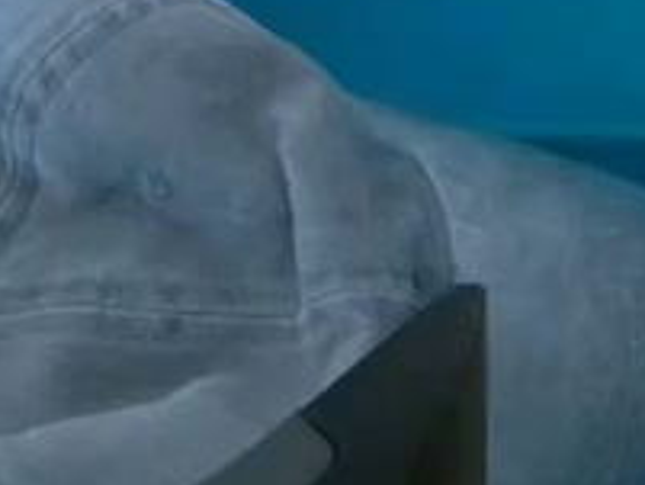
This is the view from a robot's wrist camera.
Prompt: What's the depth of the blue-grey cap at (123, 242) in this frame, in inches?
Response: It's about 9.5 in away.

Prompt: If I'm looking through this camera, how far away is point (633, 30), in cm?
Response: Point (633, 30) sits about 25.3 cm away.

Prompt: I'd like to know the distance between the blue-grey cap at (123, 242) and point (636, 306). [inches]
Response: Close to 4.6 in.

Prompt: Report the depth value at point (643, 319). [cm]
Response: Depth: 23.2 cm.

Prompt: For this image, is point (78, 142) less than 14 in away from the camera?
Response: yes

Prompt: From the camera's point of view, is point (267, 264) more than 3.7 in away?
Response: yes

